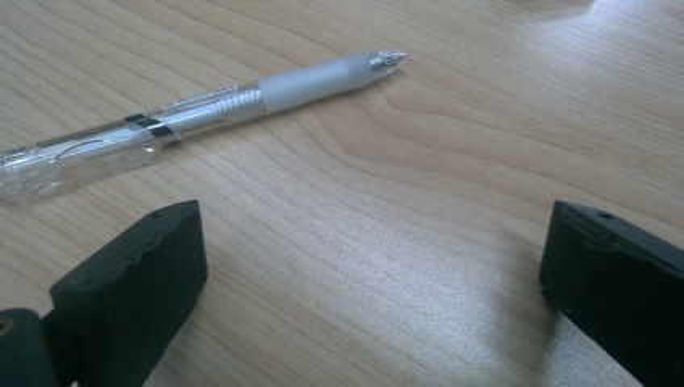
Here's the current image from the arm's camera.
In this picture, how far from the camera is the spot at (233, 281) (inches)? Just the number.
3.8
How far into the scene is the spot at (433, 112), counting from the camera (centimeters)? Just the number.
12.4
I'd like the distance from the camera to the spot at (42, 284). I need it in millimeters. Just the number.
97
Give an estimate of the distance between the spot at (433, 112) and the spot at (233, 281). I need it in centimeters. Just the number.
8.6
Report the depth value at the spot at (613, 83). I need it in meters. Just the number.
0.130
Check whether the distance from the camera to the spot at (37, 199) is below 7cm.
no
